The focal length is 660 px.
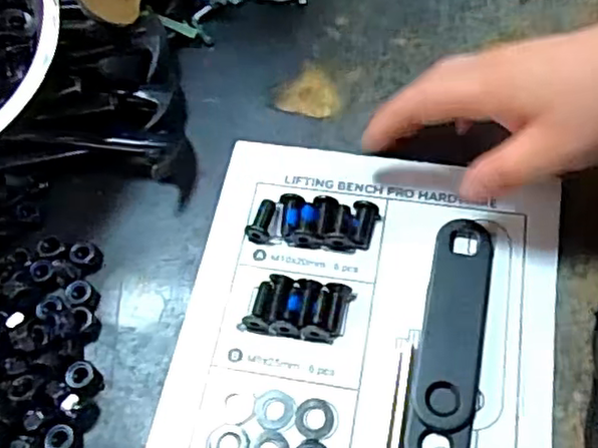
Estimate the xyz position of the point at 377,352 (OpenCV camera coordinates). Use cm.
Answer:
(4.0, 6.6, 33.8)

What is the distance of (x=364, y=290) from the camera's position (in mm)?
356

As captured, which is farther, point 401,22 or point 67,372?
point 401,22

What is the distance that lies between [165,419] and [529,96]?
0.774ft

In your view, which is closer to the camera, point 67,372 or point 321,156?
point 67,372

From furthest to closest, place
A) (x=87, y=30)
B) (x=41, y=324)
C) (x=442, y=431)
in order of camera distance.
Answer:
(x=87, y=30) > (x=41, y=324) > (x=442, y=431)

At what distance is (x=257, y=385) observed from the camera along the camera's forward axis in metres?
0.34

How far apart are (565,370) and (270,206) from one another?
17.7 cm

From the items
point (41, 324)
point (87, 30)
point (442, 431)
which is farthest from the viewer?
point (87, 30)

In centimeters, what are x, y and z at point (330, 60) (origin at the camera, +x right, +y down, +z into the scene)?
(2.1, -10.9, 44.0)

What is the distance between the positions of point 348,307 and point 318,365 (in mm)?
35

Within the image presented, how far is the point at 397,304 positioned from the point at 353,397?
0.06 metres

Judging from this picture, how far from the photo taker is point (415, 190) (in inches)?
14.97

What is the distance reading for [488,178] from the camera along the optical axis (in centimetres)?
32.5

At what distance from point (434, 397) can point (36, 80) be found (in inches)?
10.24

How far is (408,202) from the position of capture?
14.90 inches

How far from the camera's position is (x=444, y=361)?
0.33 meters

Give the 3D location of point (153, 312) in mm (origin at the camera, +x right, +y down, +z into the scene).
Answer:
(-80, 48, 363)

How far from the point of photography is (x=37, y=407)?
32.8 cm

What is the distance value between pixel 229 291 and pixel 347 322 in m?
0.07

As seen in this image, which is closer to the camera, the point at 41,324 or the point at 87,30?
the point at 41,324

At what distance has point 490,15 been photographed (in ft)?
1.47

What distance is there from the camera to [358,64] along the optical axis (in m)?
0.44
